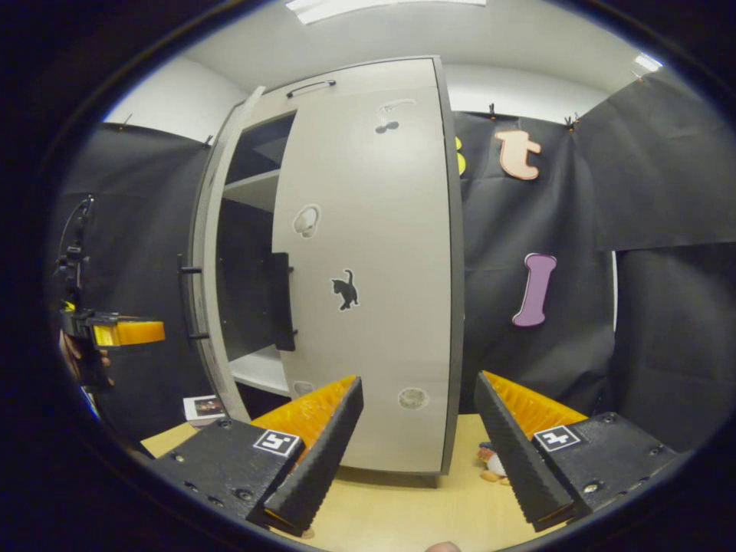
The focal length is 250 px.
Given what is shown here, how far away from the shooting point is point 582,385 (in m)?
0.634

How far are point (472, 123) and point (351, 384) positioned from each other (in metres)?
1.122

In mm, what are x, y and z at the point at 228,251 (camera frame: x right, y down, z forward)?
(-324, -62, 494)

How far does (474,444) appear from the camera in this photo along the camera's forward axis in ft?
1.720

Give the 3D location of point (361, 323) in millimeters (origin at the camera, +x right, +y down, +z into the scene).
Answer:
(-10, 71, 317)

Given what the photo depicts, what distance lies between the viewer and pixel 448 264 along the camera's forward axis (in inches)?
11.19

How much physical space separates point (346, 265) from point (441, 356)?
0.183 m

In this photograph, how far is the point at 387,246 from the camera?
0.304 meters

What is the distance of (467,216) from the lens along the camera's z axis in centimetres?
79.5

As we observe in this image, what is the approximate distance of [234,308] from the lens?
0.506 m

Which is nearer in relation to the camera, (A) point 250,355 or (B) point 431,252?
(B) point 431,252

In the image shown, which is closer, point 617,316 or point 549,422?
point 549,422

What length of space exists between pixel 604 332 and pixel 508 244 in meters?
0.598

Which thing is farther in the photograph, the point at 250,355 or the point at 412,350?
the point at 250,355

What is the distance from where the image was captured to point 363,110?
315 mm

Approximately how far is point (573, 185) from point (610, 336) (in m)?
0.727

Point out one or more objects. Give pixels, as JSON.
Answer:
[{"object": "light wooden table", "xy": [410, 506]}, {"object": "flat printed card", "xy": [203, 406]}]

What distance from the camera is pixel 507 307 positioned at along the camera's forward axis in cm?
77.2
